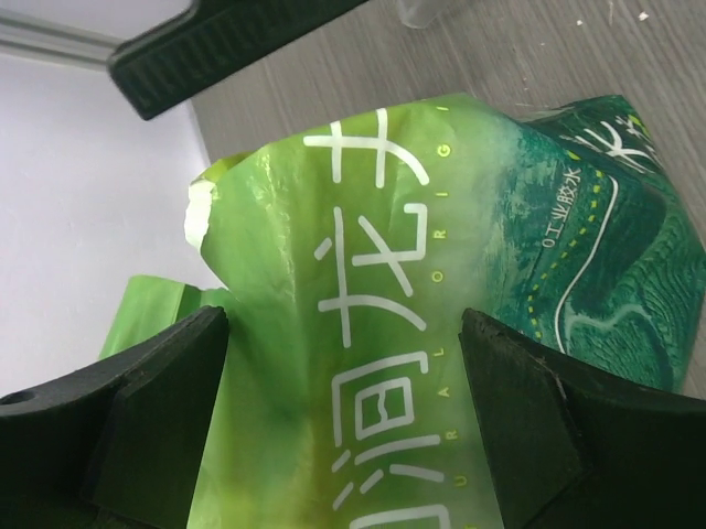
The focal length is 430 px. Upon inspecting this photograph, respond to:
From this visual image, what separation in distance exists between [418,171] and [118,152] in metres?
0.48

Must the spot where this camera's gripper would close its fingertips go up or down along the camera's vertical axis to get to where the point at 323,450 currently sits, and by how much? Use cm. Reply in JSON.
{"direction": "down", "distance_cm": 3.5}

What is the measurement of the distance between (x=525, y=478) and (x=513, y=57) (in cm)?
25.5

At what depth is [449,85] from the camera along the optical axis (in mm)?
300

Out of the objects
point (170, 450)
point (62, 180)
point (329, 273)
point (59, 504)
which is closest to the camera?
point (59, 504)

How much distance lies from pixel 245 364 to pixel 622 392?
0.10m

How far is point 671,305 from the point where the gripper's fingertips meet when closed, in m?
0.12

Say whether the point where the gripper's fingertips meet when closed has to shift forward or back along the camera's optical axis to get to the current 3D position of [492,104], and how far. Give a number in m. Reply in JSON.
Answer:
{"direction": "forward", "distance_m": 0.131}

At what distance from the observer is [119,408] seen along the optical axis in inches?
3.08

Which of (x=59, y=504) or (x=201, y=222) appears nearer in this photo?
(x=59, y=504)

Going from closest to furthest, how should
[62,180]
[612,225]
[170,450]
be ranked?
[170,450] → [612,225] → [62,180]

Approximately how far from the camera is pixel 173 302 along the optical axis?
0.14 meters

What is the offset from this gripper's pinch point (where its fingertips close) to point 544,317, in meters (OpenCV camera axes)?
(0.071, 0.000, 0.004)

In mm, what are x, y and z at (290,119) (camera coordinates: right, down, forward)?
(-61, -142, 416)

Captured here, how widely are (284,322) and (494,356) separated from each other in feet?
0.19

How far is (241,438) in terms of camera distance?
5.19 inches

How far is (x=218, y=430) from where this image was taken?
5.30 inches

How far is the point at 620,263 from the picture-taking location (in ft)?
0.50

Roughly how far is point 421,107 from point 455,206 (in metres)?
0.03

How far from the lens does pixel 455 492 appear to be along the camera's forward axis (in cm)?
13.6

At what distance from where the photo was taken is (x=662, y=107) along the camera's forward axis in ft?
0.72

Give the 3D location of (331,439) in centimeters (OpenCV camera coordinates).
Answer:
(-0.7, 5.0, 12.6)

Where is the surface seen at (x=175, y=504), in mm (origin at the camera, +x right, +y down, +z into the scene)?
(-44, 58, 105)

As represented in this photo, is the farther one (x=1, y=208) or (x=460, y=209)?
(x=1, y=208)

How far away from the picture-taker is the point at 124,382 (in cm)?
8.3

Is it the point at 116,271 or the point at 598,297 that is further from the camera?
the point at 116,271

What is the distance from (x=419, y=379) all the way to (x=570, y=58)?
216mm
